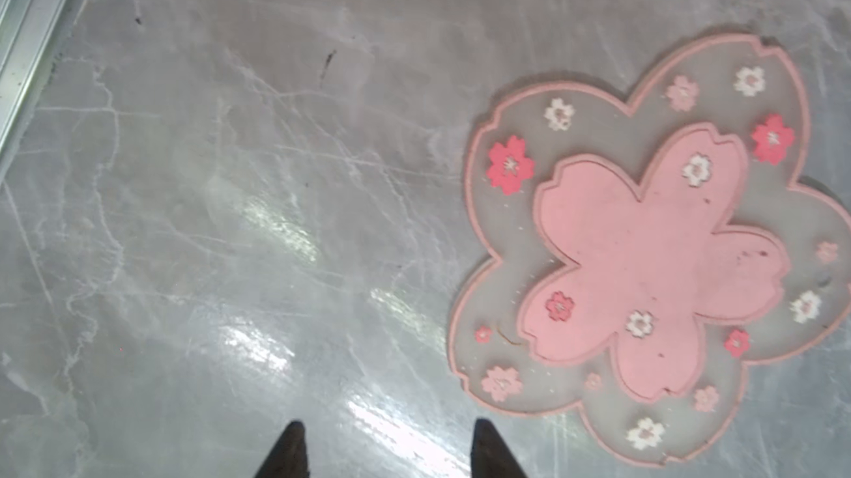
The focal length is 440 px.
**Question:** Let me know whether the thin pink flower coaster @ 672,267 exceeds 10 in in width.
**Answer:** nope

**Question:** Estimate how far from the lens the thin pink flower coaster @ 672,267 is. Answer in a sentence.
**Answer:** It's 6.4 in away.

